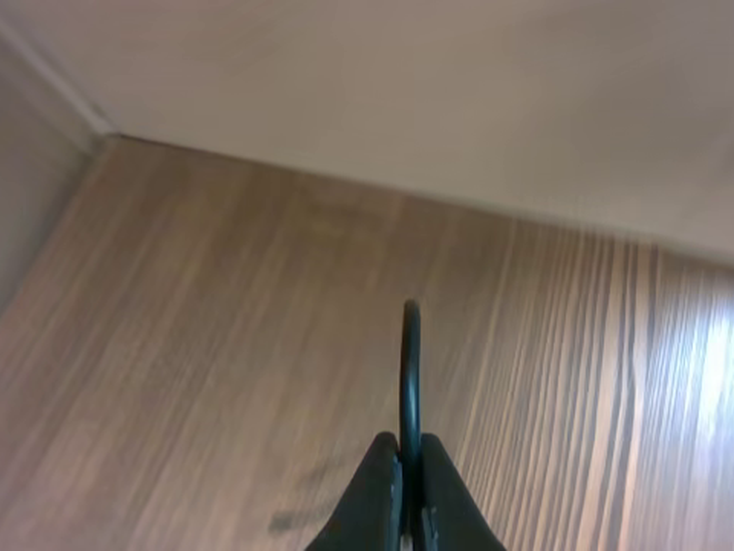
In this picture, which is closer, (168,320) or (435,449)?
(435,449)

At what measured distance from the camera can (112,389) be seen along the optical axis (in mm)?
509

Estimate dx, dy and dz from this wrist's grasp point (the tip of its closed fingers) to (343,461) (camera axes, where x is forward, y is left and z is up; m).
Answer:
(0.351, 0.028, -0.131)

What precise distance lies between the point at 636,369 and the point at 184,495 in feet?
1.395

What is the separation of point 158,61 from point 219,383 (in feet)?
1.003

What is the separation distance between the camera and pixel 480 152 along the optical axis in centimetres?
43.7

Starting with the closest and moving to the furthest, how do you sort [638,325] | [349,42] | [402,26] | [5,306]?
[402,26] < [349,42] < [638,325] < [5,306]

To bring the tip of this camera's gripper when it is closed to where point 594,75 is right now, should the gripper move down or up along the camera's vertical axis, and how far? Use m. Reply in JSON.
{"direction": "up", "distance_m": 0.171}

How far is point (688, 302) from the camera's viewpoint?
44.9 centimetres

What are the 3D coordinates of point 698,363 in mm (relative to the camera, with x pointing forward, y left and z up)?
(427, -303, -81)

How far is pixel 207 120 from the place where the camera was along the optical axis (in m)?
0.538

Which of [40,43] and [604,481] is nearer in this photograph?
[604,481]

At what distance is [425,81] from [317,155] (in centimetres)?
18.7

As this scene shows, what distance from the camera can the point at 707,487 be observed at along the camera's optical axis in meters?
0.389

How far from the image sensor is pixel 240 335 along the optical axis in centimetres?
50.8

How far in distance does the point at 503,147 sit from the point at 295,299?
25.1 centimetres

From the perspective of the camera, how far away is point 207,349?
508 mm

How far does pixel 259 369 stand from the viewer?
0.491m

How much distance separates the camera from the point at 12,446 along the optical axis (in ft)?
1.650

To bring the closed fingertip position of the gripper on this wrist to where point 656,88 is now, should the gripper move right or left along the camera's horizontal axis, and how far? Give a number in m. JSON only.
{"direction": "right", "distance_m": 0.186}

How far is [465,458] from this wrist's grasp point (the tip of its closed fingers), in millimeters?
367

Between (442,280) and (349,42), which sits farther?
(442,280)

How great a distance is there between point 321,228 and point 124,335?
0.229m

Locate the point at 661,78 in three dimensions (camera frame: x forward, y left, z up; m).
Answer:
(0.307, -0.193, 0.129)

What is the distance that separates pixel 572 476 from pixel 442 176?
11.83 inches

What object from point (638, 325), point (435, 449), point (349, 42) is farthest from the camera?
point (638, 325)

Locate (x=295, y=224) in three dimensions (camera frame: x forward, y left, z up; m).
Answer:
(0.549, 0.076, 0.056)
